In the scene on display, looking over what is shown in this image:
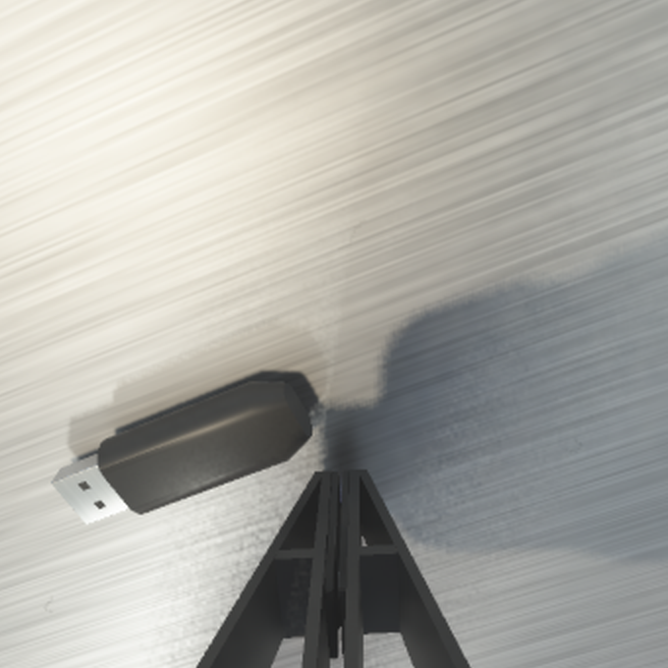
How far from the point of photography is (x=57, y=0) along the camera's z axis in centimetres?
9.1

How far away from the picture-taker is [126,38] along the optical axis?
0.303 feet

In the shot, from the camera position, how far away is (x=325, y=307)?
4.44 inches

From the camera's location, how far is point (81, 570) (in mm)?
149

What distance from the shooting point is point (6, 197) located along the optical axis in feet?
0.348

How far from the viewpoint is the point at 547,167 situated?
9.8cm

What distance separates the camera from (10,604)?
15.5cm

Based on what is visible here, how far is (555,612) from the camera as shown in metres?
0.149

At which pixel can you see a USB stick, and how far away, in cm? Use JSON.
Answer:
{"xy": [187, 452], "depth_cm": 11.9}
